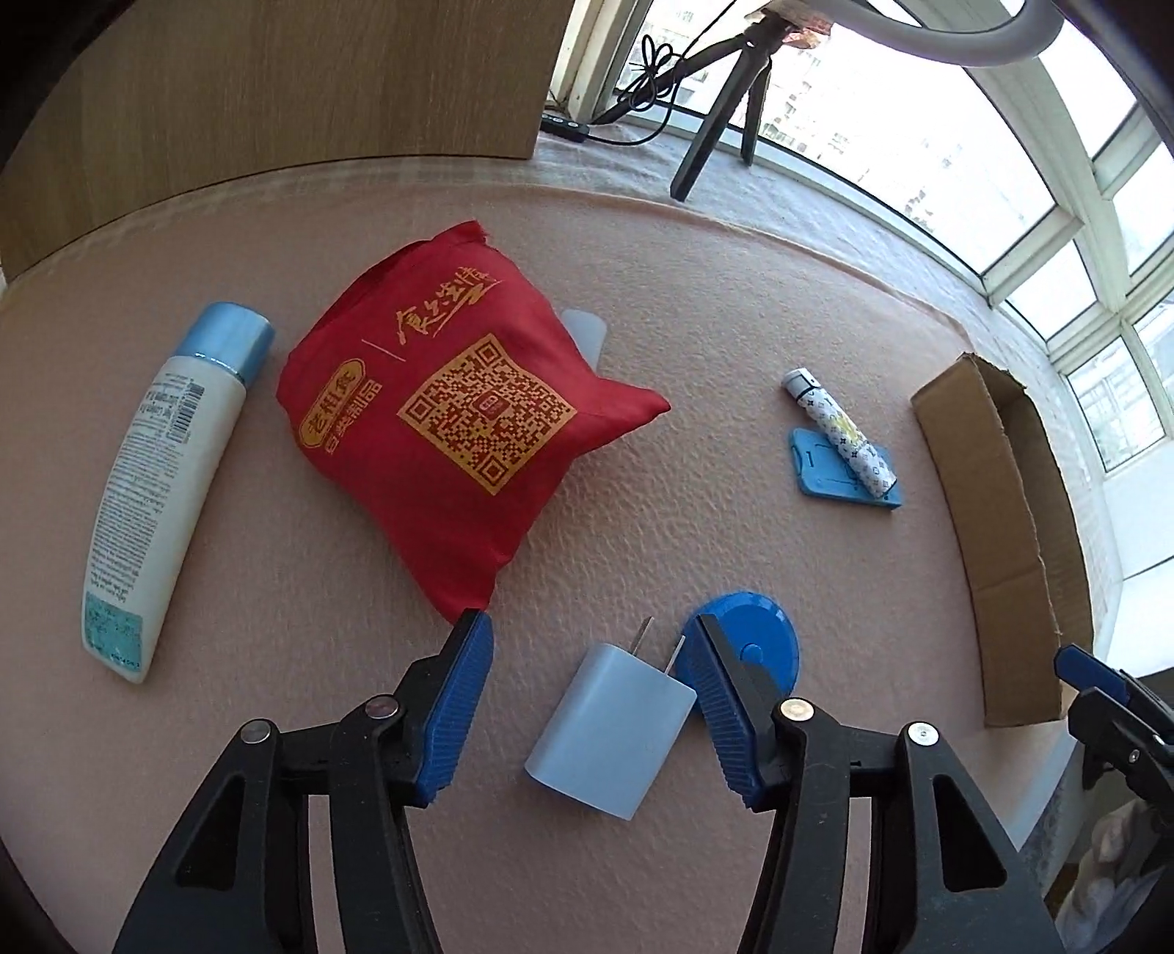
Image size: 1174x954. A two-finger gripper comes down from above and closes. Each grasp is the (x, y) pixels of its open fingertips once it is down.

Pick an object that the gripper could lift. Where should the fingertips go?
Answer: [[524, 686], [671, 765]]

